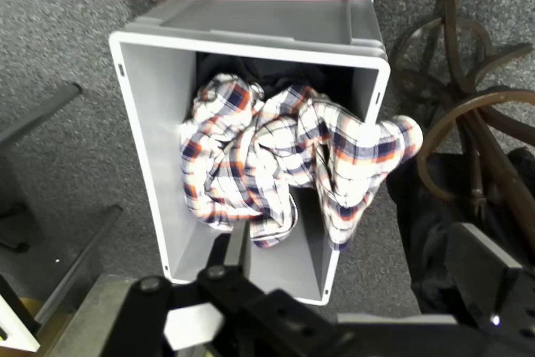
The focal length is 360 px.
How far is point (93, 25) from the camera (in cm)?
126.2
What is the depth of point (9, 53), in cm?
137.6
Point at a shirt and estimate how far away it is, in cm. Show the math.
Pixel: (288, 141)
Edge pixels: (181, 135), (374, 194)
Span in pixels = √((374 - 181)² + (194 - 135)²) = 202 px
Real span ≈ 43.0 cm
Depth = focal length × real span / span in pixels = 360 × 43.0 / 202 = 76.6 cm
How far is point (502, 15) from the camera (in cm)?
106.9
